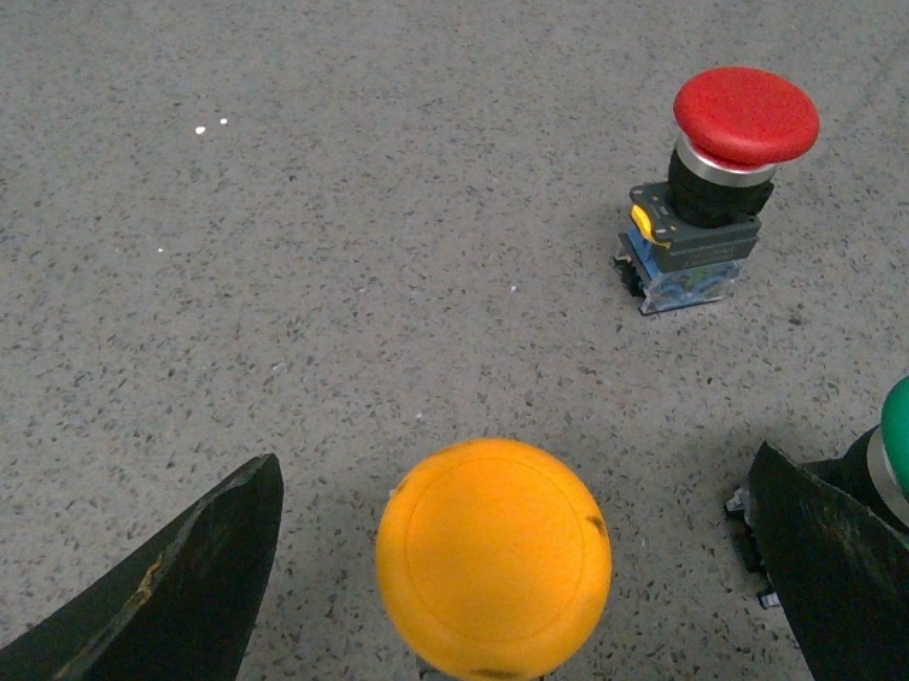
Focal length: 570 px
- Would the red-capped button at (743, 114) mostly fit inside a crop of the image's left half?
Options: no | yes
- no
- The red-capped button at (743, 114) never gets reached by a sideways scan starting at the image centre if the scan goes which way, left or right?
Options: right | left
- left
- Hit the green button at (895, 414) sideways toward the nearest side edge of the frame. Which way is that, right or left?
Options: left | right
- right
